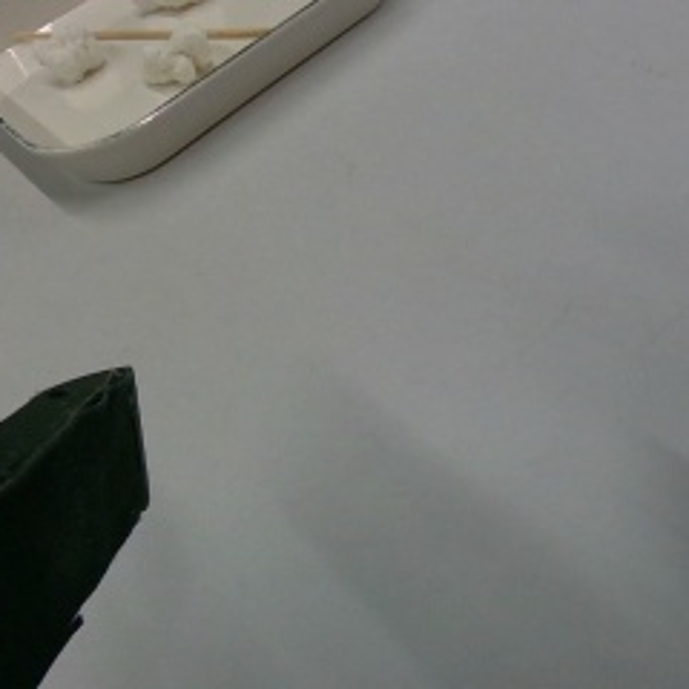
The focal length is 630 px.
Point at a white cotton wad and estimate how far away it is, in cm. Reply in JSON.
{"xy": [67, 53], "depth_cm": 22.8}
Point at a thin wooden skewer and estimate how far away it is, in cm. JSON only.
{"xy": [110, 35], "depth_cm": 25.5}
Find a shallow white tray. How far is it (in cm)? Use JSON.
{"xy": [64, 127], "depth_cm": 22.0}
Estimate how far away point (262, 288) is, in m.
0.158
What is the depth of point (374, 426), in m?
0.129
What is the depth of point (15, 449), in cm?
6.5
